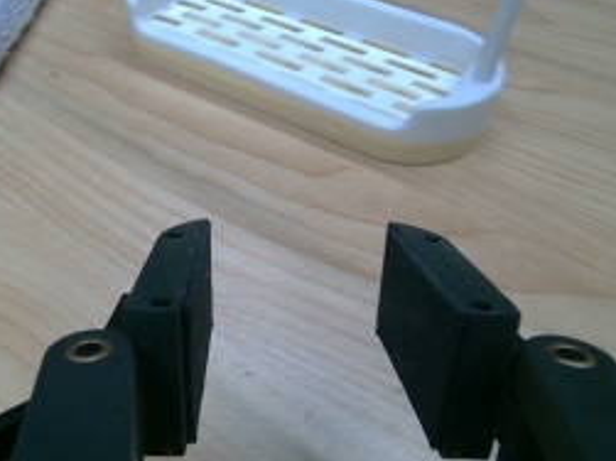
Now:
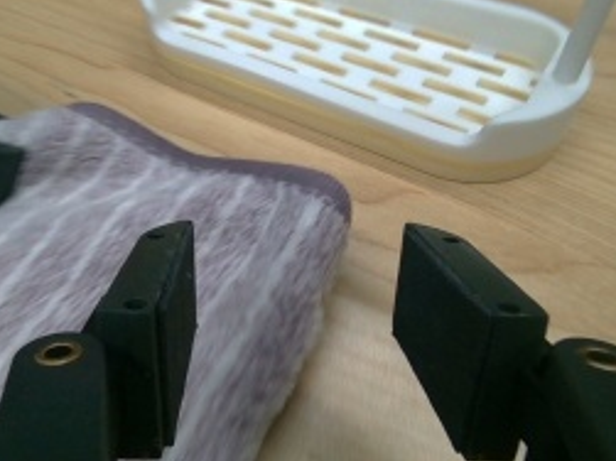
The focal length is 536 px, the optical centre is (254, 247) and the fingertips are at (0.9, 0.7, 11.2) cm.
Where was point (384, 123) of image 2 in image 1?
[330, 109]
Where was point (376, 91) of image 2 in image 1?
[326, 84]
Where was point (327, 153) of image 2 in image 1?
[281, 134]
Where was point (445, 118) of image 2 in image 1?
[384, 109]
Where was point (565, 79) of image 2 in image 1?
[481, 79]
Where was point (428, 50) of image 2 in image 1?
[374, 55]
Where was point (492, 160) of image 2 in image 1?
[421, 143]
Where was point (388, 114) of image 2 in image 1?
[335, 102]
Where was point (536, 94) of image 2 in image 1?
[458, 90]
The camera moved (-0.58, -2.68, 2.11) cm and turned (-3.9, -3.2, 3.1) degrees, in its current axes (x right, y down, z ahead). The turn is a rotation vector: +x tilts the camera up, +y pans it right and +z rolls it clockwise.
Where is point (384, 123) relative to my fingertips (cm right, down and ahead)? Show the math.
In image 1: (330, 109)
Lens distortion: small
With the camera's turn undone = (330, 109) rotated by (3.9, 3.2, -3.1) degrees = (354, 63)
Parallax in y = 63 - 123 = -60 px
Pixels from centre = 63 - 247 = -184 px
Depth = (focal length * move down - pixels from centre * move ahead) / parallax = (536 * (-2.68) - (-184) * 2.11) / (-60) = (-1436.48 - (-388.24)) / (-60) = -1048.24 / (-60) = 17.5 cm
Right of the camera = (x - centre x) * depth / focal length = (384 - 254) * 17.5 / 536 = 4.2 cm
Down from the camera = (y - centre y) * depth / focal length = (123 - 247) * 17.5 / 536 = -4.0 cm
From the fingertips = (right, down, depth) - fingertips = (4.2, -4.0, 17.5) - (0.9, 0.7, 11.2) = (3.3, -4.7, 6.3) cm
Is that point where the fingertips would close? no
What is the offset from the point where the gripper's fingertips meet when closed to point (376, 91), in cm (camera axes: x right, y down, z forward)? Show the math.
In image 1: (326, 84)
Lens distortion: small
With the camera's turn undone = (326, 84) rotated by (3.9, 3.2, -3.1) degrees = (349, 37)
Parallax in y = 37 - 91 = -54 px
Pixels from centre = 37 - 247 = -210 px
Depth = (focal length * move down - pixels from centre * move ahead) / parallax = (536 * (-2.68) - (-210) * 2.11) / (-54) = (-1436.48 - (-443.1)) / (-54) = -993.38 / (-54) = 18.4 cm
Right of the camera = (x - centre x) * depth / focal length = (376 - 254) * 18.4 / 536 = 4.2 cm
Down from the camera = (y - centre y) * depth / focal length = (91 - 247) * 18.4 / 536 = -5.4 cm
From the fingertips = (right, down, depth) - fingertips = (4.2, -5.4, 18.4) - (0.9, 0.7, 11.2) = (3.3, -6.1, 7.2) cm
Is that point where the fingertips would close? no
